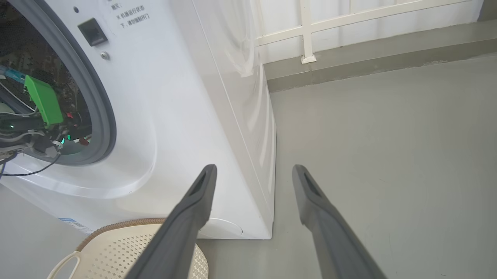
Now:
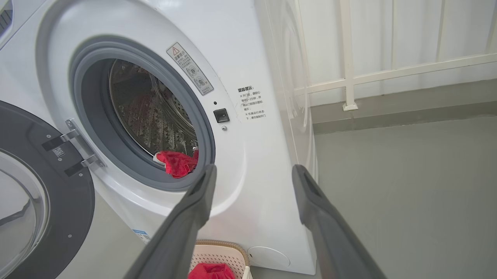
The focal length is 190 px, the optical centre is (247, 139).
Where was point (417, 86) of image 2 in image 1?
[375, 35]
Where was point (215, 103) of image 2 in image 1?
[76, 10]
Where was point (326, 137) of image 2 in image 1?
[285, 94]
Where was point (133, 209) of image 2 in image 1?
[43, 194]
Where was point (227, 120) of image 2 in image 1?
[104, 39]
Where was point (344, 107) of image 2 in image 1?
[303, 60]
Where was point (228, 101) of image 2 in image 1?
[93, 2]
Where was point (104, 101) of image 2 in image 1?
out of view
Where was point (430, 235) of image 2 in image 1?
[388, 182]
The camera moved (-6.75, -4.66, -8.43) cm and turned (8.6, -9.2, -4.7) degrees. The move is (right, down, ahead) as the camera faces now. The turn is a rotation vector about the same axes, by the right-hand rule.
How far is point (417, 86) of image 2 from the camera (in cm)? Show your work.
In image 1: (375, 35)
Lens distortion: too large to triangulate
Depth by eye ≈ 87.8 cm
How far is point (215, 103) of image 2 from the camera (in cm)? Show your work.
In image 1: (76, 10)
Lens distortion: too large to triangulate
Depth by eye ≈ 27.9 cm
